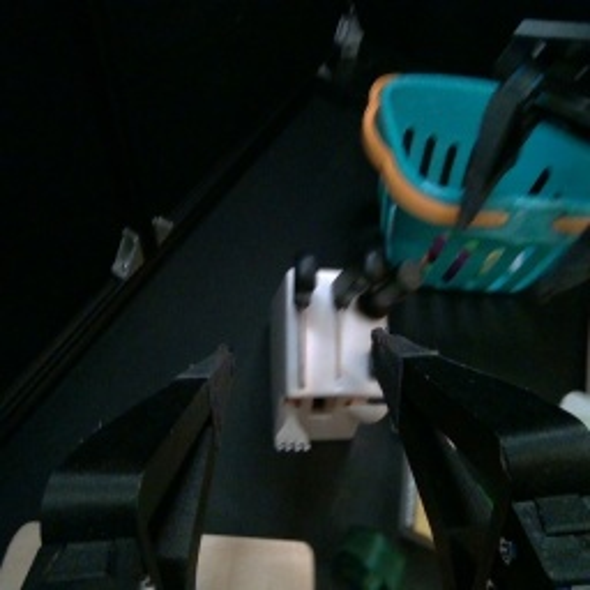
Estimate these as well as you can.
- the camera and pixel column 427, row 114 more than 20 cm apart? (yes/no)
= Yes.
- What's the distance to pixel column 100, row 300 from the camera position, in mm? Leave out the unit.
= 376
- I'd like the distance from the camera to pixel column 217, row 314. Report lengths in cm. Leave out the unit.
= 39.5
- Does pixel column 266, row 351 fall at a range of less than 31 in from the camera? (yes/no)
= Yes.
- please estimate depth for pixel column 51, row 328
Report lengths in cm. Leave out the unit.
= 34.4
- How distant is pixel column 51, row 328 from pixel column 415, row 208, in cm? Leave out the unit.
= 35.3
